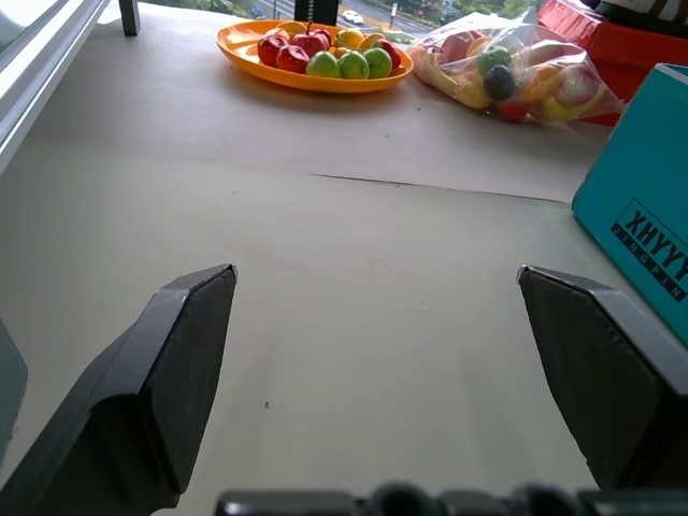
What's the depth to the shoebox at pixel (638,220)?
I'd estimate 0.227 meters.
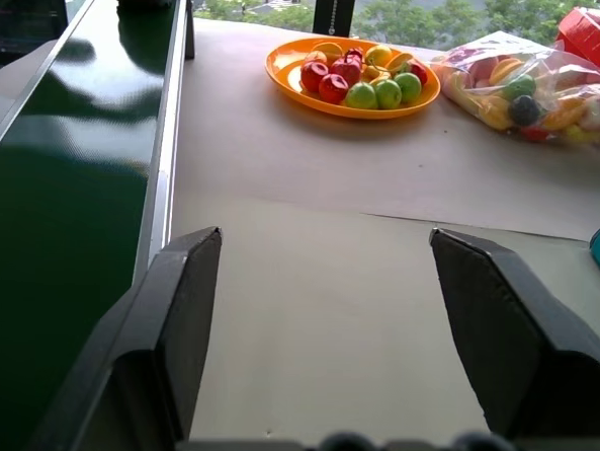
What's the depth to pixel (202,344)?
I'd estimate 0.080 meters.
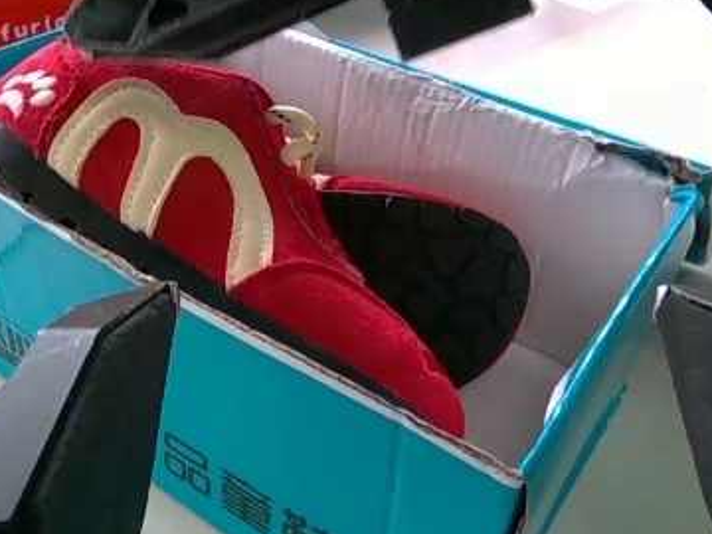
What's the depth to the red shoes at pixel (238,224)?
I'd estimate 0.202 meters.
